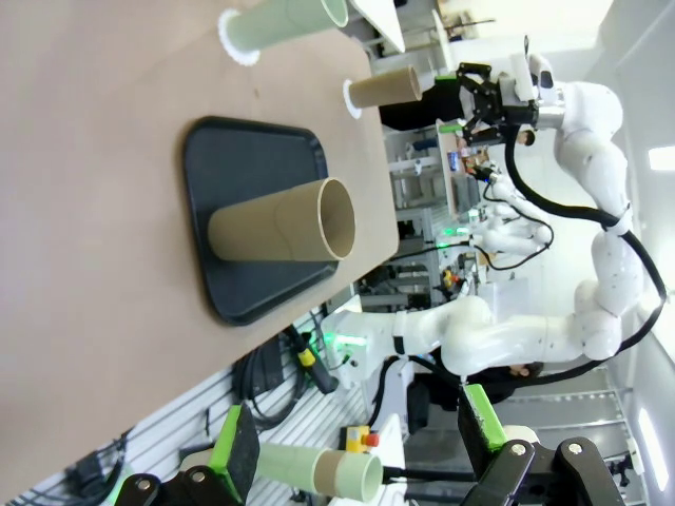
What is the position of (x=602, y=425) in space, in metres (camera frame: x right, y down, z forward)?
(2.685, 1.681, 2.972)

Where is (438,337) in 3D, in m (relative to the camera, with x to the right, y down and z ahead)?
(0.240, 0.187, 0.886)

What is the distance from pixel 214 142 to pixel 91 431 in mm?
360

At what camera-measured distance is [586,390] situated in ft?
11.577

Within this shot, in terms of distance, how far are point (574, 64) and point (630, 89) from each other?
840 millimetres

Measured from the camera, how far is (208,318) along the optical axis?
1.411 ft

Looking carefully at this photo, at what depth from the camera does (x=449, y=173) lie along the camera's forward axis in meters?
2.072

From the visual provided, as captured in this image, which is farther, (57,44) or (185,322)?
(185,322)

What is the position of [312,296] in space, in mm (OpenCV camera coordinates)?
(-42, 62, 637)

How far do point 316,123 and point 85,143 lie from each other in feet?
1.561

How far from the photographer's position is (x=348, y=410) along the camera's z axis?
1.046m

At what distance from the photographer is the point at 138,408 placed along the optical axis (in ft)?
1.069

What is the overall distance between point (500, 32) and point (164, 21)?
420.5 cm

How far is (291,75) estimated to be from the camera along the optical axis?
62.9cm

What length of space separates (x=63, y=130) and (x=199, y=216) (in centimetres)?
19.1

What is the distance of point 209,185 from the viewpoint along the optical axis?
1.453ft

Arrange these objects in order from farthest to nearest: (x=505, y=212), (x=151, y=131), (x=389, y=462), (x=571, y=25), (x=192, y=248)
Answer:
(x=571, y=25)
(x=505, y=212)
(x=389, y=462)
(x=192, y=248)
(x=151, y=131)

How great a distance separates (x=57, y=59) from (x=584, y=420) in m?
4.449

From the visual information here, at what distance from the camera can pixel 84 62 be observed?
281 millimetres

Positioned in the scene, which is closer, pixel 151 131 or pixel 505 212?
pixel 151 131

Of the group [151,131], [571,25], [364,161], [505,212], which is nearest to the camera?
[151,131]

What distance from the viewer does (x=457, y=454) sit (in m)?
3.644

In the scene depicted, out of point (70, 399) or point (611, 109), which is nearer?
point (70, 399)
